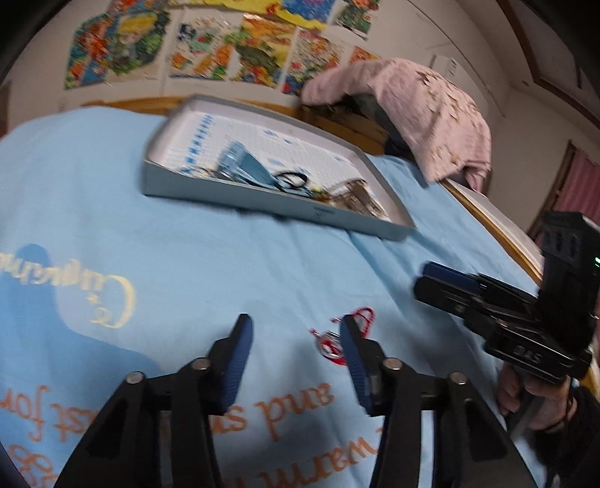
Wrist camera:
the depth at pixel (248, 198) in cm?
20.7 centimetres
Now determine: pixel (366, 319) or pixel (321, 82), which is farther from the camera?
pixel (321, 82)
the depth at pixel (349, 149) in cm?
43.7 centimetres
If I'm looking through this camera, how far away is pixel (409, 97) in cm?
45.2 centimetres
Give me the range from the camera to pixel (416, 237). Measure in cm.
31.8 centimetres
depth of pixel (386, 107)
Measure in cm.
51.1 centimetres
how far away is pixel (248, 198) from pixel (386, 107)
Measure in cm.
57.0 centimetres
